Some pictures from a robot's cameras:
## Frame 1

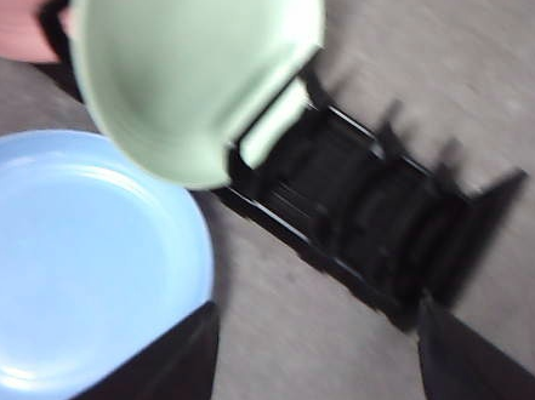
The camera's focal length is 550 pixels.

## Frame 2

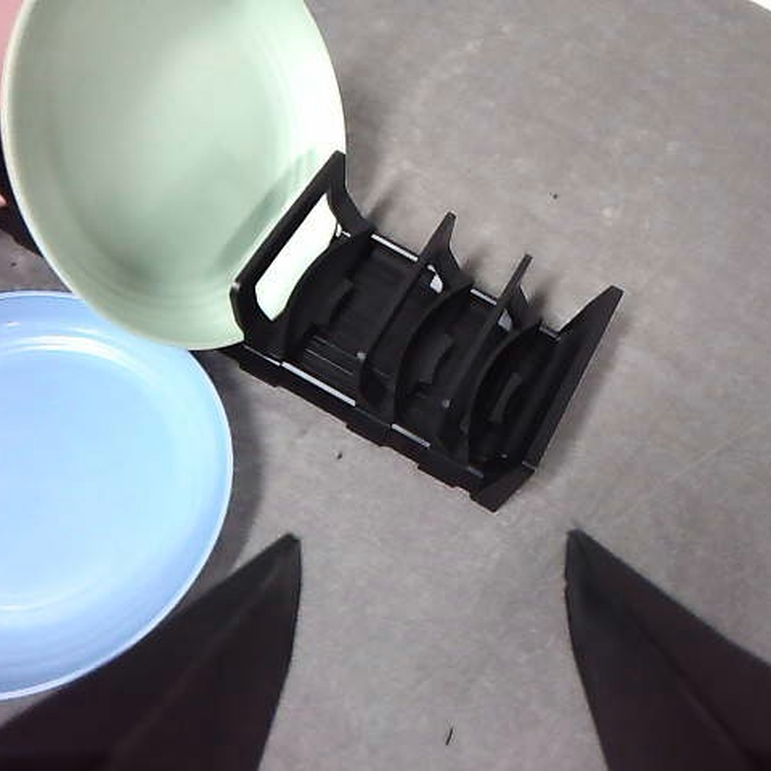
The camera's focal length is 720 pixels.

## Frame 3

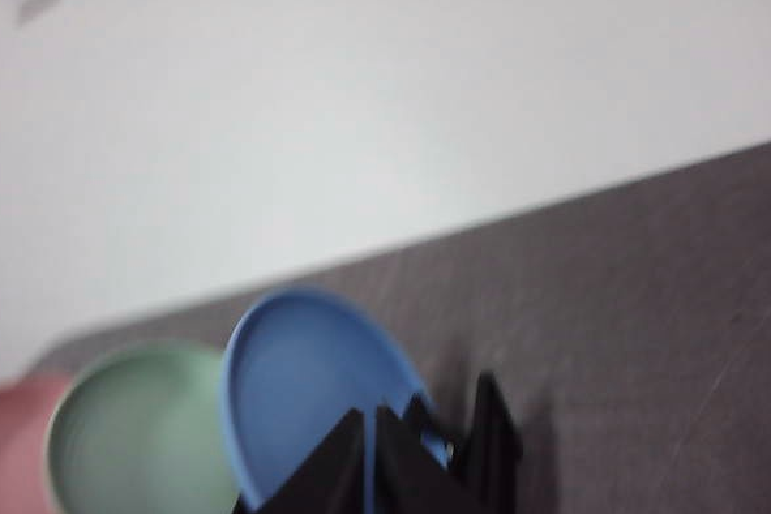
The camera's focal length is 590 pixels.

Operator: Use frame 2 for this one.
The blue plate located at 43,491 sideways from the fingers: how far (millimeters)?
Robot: It comes to 199 millimetres to the left.
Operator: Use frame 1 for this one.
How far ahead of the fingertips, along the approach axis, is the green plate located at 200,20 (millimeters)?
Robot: 277 millimetres in the pointing direction.
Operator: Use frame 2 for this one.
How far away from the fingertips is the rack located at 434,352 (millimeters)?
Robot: roughly 309 millimetres
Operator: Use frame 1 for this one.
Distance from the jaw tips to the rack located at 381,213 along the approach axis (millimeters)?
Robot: Approximately 274 millimetres.
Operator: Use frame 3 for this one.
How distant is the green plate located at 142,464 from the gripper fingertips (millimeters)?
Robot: About 369 millimetres.
